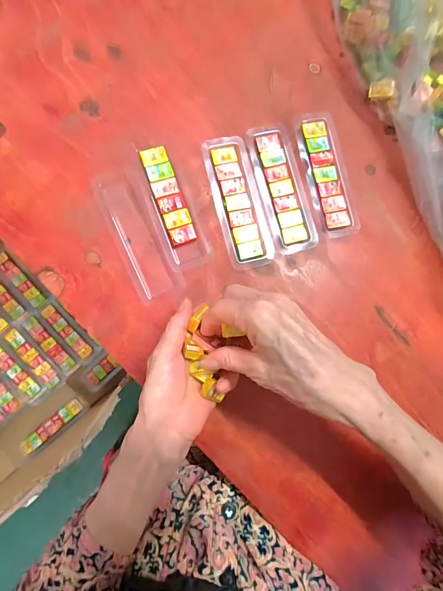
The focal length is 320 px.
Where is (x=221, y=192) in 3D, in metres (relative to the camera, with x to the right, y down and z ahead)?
(0.000, -0.106, 0.328)

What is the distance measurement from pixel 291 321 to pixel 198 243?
5.74 inches

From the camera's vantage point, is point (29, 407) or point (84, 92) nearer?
point (84, 92)

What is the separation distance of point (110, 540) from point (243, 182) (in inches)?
13.66

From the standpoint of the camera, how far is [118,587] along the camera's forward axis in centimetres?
29.2

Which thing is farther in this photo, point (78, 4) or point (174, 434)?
point (78, 4)

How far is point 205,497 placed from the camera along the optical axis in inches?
12.88

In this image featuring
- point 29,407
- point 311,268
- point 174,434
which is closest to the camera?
point 174,434

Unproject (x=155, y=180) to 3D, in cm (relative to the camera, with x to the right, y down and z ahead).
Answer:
(-6.7, -11.5, 32.1)

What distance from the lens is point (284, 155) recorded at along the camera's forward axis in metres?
0.34

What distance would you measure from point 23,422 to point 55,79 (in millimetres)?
598

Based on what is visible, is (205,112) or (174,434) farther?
(205,112)

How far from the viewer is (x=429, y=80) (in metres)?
0.35

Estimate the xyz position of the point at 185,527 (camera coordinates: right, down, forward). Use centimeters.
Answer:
(-3.5, 22.5, 30.8)

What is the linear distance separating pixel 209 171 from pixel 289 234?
0.11m

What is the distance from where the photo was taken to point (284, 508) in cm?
31.5

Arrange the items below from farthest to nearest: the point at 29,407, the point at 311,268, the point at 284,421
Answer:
the point at 29,407, the point at 311,268, the point at 284,421

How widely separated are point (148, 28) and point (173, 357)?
34.3 cm

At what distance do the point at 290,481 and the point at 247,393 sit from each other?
0.10 meters

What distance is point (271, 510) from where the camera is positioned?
315 mm

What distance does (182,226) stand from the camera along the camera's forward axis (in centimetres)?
32.1

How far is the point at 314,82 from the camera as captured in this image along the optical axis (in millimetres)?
362

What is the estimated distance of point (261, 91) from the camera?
35.1cm
